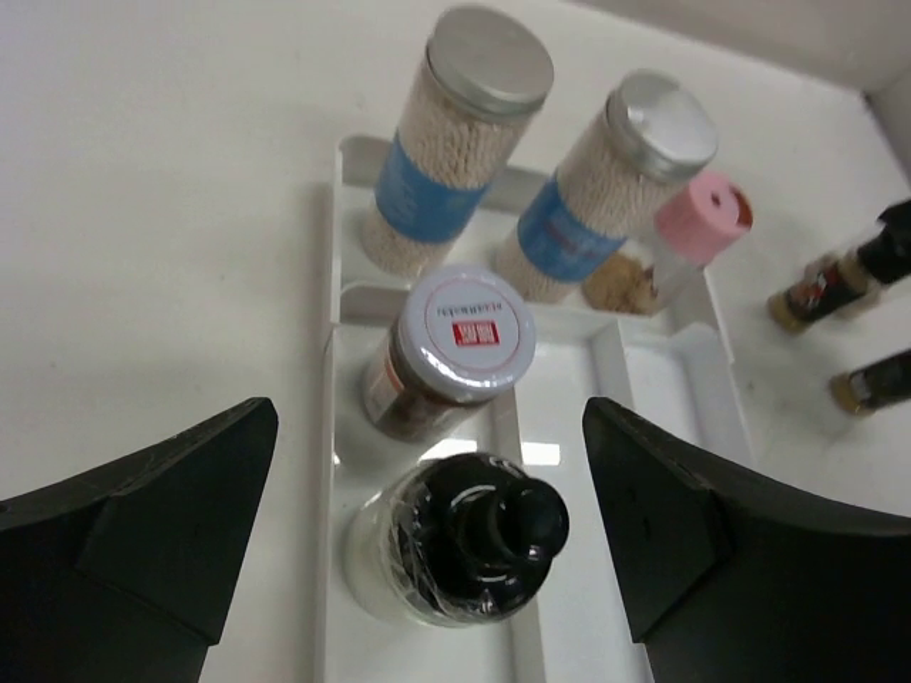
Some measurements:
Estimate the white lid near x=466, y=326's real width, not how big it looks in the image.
60 mm
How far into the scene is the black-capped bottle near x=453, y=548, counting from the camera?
The black-capped bottle near x=453, y=548 sits about 173 mm away.
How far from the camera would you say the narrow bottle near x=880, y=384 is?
The narrow bottle near x=880, y=384 sits about 425 mm away.
